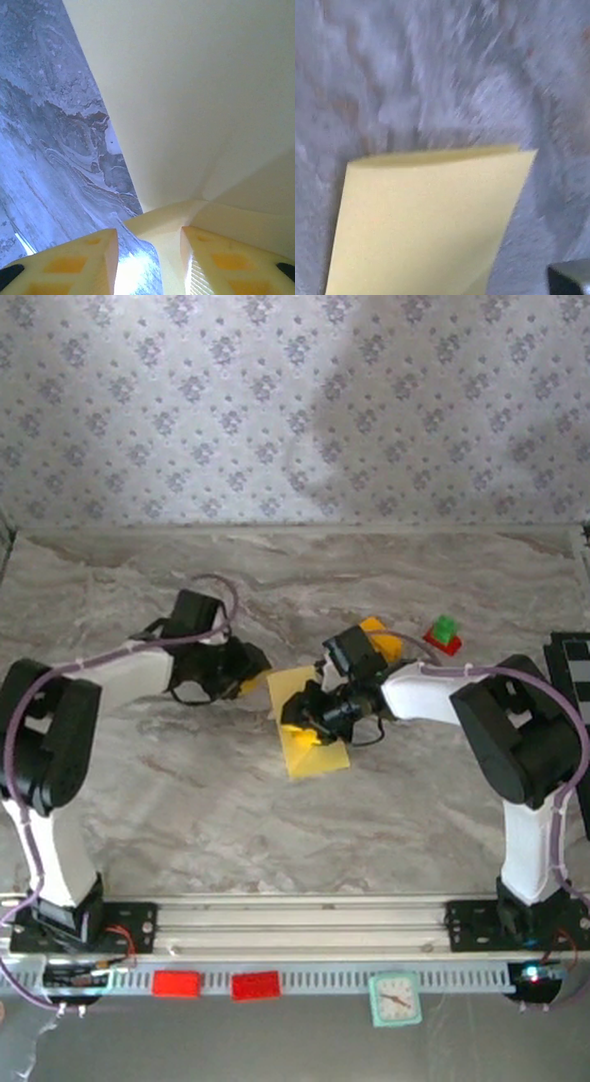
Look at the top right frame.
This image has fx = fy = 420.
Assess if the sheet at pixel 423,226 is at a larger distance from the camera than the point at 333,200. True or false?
True
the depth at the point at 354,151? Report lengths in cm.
12.5 centimetres
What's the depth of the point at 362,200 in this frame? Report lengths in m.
0.132 metres
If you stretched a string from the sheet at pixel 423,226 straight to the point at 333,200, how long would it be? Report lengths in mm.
44 millimetres
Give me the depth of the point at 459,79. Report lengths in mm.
151 millimetres
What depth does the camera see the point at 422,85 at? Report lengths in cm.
13.8 centimetres
